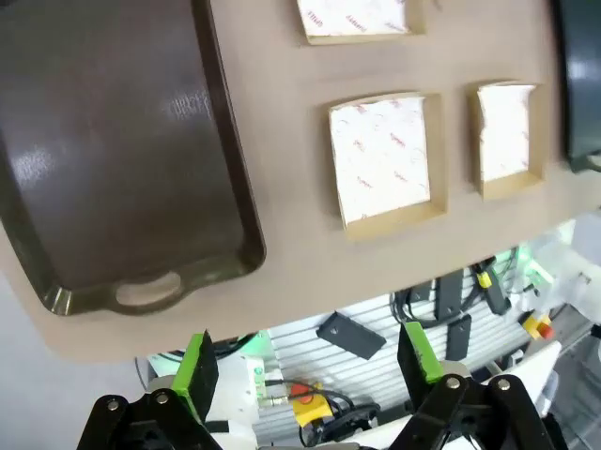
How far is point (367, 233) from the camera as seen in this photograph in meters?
0.37

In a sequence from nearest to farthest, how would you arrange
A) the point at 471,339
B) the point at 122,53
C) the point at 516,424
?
the point at 516,424 → the point at 122,53 → the point at 471,339

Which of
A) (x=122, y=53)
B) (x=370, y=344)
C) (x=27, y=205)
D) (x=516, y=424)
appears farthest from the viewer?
(x=370, y=344)

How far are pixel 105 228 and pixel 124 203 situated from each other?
0.04 meters

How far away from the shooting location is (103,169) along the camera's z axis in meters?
0.30

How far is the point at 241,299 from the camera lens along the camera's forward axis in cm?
39.8

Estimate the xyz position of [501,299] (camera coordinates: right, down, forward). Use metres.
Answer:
(0.466, 0.162, 0.678)

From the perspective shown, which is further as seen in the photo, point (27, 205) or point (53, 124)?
point (27, 205)

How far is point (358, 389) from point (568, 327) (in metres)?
2.71

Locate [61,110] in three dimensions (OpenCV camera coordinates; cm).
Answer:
(-24.0, -12.0, 26.7)

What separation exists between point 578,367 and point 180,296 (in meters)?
3.68

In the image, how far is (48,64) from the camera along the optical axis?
244 mm

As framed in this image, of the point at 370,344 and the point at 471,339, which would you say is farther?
the point at 471,339

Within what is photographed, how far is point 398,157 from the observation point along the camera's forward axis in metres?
0.37

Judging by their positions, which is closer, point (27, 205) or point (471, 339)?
point (27, 205)

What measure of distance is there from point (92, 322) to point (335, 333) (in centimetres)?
43.3

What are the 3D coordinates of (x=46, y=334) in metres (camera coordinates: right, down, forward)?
(-0.351, 0.145, 0.362)

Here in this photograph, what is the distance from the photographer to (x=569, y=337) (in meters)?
2.31

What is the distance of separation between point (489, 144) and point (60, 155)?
50.5 cm

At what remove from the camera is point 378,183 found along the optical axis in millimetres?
376

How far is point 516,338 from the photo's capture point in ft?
2.71

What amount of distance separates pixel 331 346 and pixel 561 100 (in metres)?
0.61

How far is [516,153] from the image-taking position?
40.0 centimetres
